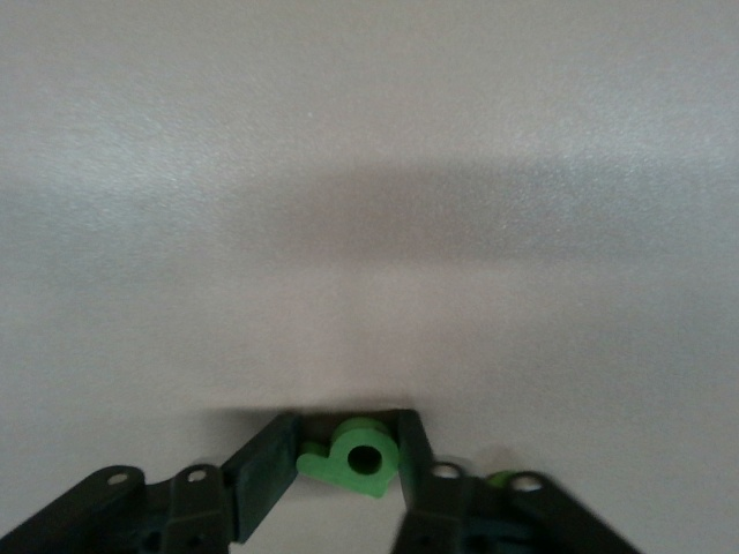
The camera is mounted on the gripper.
viewer distance to point [639, 320]: 14.9 cm
estimated 3D distance, the letter at pixel [353, 457] to point [639, 320]: 10.6 cm
real distance point [515, 121] to point [570, 469]: 12.1 cm
the letter at pixel [353, 457] distance to camera: 15.1 cm
far object point [515, 121] vs point [570, 469]: Point [570, 469]
